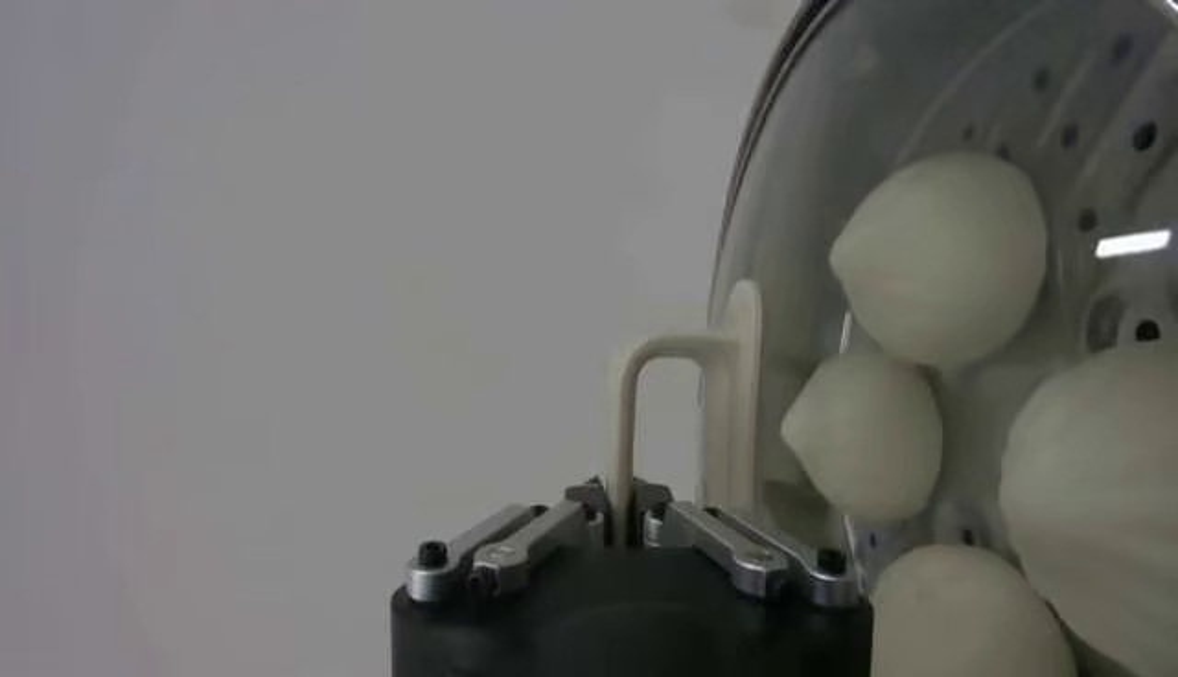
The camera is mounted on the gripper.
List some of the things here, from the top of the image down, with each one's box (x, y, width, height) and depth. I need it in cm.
1. white round bun: [830, 155, 217, 213], 19.1 cm
2. white round bun: [782, 353, 160, 168], 24.3 cm
3. white round bun: [871, 545, 204, 132], 19.4 cm

